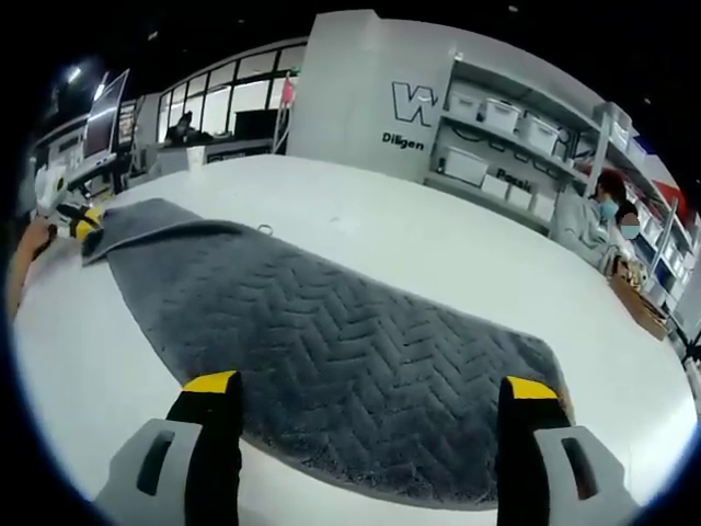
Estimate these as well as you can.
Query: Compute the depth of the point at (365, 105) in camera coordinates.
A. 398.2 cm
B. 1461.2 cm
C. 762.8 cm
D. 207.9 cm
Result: D.
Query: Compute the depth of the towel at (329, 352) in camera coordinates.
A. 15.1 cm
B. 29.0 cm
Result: A.
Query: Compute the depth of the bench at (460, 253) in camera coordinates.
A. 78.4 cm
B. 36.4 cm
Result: B.
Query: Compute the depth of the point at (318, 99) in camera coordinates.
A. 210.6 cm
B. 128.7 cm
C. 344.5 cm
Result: A.
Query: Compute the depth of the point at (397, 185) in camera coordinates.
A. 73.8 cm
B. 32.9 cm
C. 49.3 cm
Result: A.
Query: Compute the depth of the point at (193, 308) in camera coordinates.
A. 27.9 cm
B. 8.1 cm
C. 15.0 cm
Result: C.
